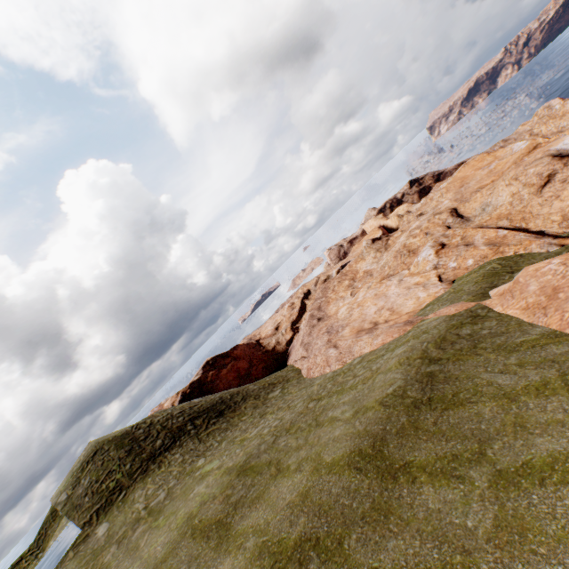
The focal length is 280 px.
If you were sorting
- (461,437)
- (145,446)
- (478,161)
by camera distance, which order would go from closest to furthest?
(461,437), (145,446), (478,161)

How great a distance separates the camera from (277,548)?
26.5 ft

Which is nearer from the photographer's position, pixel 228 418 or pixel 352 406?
pixel 352 406

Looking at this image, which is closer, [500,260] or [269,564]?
[269,564]

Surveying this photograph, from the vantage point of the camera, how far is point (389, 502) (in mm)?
7723

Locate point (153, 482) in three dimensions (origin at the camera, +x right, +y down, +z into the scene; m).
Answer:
(-9.61, 14.49, 20.84)

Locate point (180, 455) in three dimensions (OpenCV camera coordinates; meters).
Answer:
(-8.21, 13.57, 22.56)

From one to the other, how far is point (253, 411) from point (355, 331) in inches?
465

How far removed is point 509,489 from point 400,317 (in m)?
18.2

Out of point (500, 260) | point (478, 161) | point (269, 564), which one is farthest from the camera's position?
point (478, 161)

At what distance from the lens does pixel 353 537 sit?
7.27 m

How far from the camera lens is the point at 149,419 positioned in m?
29.0

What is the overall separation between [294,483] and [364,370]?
29.7 feet

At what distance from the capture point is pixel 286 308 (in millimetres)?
68438

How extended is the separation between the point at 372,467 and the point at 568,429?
5173 mm

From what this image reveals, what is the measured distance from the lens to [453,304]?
17.7 meters

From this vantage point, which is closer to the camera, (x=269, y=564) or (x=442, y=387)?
(x=269, y=564)

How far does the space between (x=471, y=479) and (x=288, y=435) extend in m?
10.5

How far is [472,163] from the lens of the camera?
40594 mm

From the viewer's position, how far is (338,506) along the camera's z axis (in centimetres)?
836

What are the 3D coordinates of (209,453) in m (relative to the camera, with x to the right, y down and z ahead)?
(-5.69, 12.82, 21.53)

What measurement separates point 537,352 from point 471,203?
25.0 m

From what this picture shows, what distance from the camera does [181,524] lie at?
43.0ft
